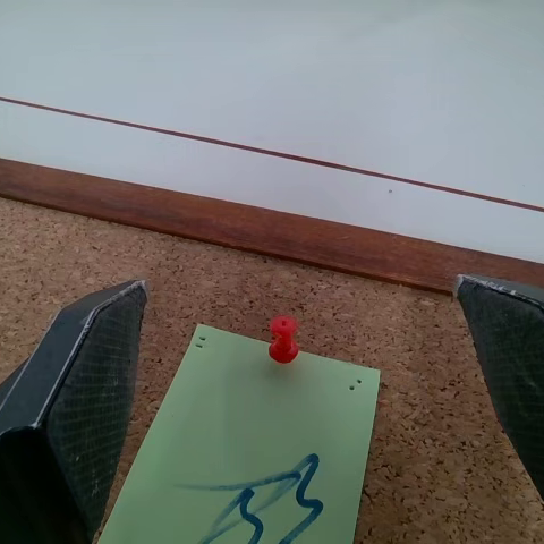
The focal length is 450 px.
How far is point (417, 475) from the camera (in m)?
0.10
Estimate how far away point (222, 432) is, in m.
0.11
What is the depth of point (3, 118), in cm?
20.9
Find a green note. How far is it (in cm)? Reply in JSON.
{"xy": [252, 455], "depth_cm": 10.7}
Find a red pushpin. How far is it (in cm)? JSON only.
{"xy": [282, 338], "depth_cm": 11.9}
